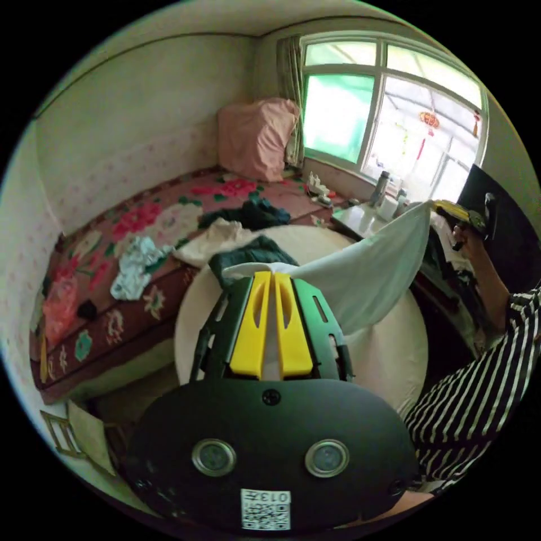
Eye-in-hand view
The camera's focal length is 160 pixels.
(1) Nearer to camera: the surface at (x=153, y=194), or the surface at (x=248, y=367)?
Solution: The surface at (x=248, y=367)
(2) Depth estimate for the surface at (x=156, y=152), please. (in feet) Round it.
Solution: 4 feet
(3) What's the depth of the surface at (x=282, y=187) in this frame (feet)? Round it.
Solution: 4 feet
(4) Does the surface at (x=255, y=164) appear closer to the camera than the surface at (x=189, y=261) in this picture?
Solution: No
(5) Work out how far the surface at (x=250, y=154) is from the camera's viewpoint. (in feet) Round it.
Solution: 4 feet
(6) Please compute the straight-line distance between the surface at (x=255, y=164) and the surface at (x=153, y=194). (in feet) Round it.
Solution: 4 feet
